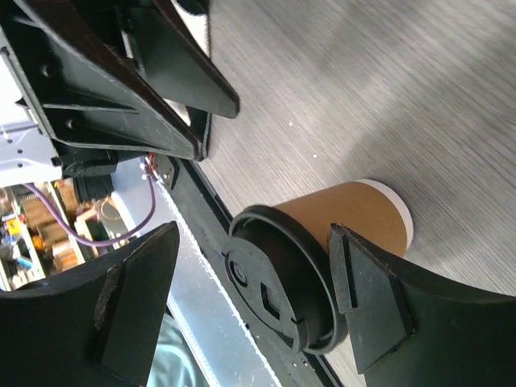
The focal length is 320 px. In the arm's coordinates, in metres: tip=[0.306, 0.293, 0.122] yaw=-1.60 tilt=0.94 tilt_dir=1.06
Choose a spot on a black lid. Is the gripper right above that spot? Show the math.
Black lid: at (276, 264)
Going straight down, the gripper lands at: (289, 214)
Offset right in the picture ≈ 0.012 m (as if seen from straight overhead; perspective puts the point's pixel left of the landing spot)
Offset up in the picture ≈ -0.014 m
Picture right, in the arm's axes = (cos(yaw), sin(yaw)) = (cos(-1.60), sin(-1.60)) = (-0.029, -1.000)
Picture up, in the arm's axes = (-sin(yaw), cos(yaw)) = (1.000, -0.029)
Move = offset right * picture right + offset up * picture up = 0.012 * (-0.029, -1.000) + (-0.014) * (1.000, -0.029) = (-0.014, -0.012) m
New position = tip + move = (0.306, 0.293) + (-0.014, -0.012) = (0.292, 0.281) m
Length of the move = sqrt((-0.014)^2 + (-0.012)^2) = 0.018 m
Lined up (within 0.02 m)? 0.018 < 0.02, so yes
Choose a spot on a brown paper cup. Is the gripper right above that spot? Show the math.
Brown paper cup: at (364, 205)
Going straight down, the gripper lands at: (289, 214)
Offset right in the picture ≈ 0.012 m
Offset up in the picture ≈ -0.007 m (as if seen from straight overhead; perspective puts the point's pixel above the landing spot)
Picture right, in the arm's axes = (cos(yaw), sin(yaw)) = (cos(-1.60), sin(-1.60)) = (-0.029, -1.000)
Picture up, in the arm's axes = (-sin(yaw), cos(yaw)) = (1.000, -0.029)
Move = offset right * picture right + offset up * picture up = 0.012 * (-0.029, -1.000) + (-0.007) * (1.000, -0.029) = (-0.007, -0.012) m
New position = tip + move = (0.306, 0.293) + (-0.007, -0.012) = (0.299, 0.281) m
Length of the move = sqrt((-0.007)^2 + (-0.012)^2) = 0.014 m
Lined up (within 0.02 m)? 0.014 < 0.02, so yes
